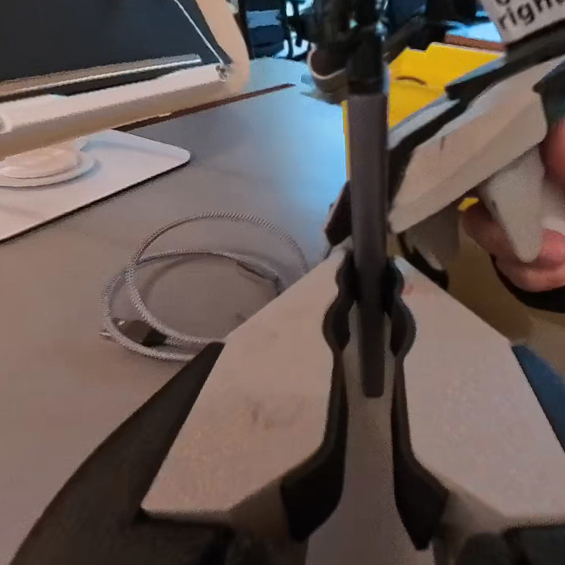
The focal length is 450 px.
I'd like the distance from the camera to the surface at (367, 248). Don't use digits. twelve centimetres
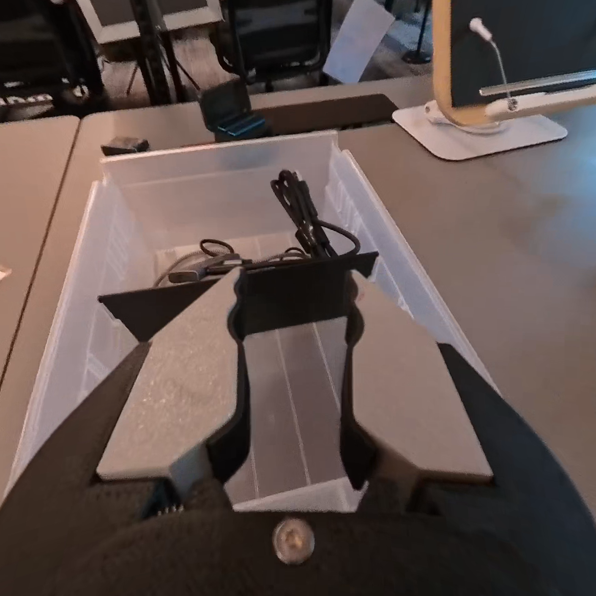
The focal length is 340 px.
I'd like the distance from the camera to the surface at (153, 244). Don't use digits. thirty-six centimetres
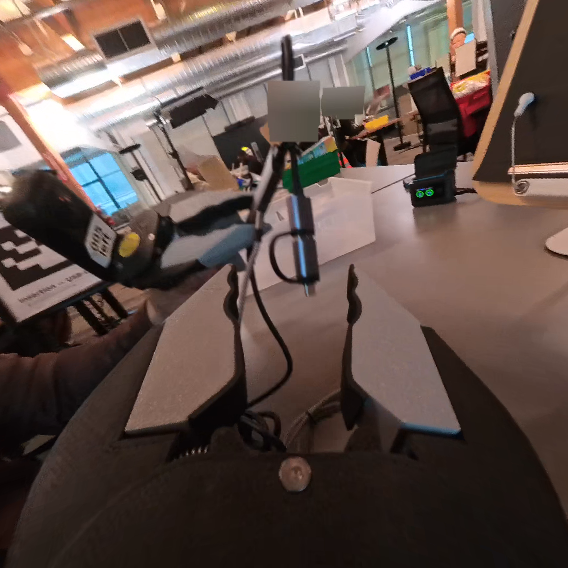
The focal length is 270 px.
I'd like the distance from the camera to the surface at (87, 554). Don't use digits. four centimetres
